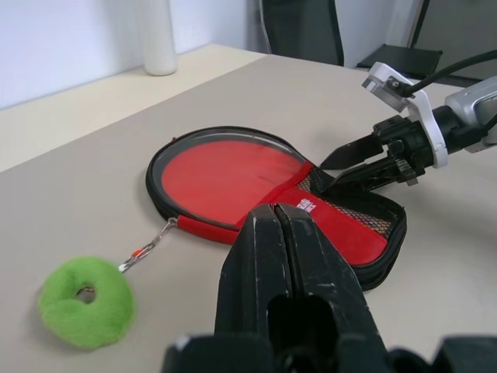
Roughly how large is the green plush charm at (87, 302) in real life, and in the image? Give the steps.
True size ≈ 6.1 cm
Opposite edges: (68, 342), (108, 262)
Apparent size = √((108 − 68)² + (342 − 262)²) = 89 px
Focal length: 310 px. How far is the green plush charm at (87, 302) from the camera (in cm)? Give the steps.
Depth = focal length × true size ÷ apparent size = 310 × 6.1 ÷ 89 = 21.2 cm
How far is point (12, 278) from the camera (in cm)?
24.7
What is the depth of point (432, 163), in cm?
27.5
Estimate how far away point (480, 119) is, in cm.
26.4
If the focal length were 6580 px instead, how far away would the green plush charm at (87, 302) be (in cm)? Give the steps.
Depth = focal length × true size ÷ apparent size = 6580 × 6.1 ÷ 89 = 451.0 cm
